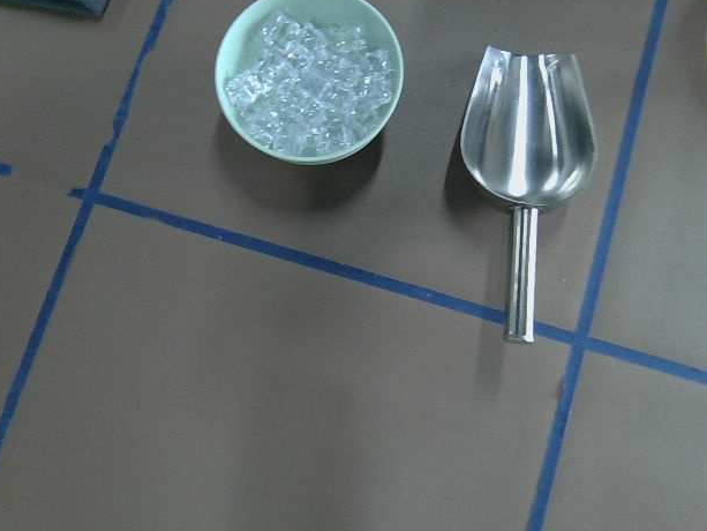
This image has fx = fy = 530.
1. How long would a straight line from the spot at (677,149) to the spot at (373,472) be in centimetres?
34.6
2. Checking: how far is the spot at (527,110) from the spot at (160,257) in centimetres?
30.3
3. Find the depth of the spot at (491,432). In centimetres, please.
39.7
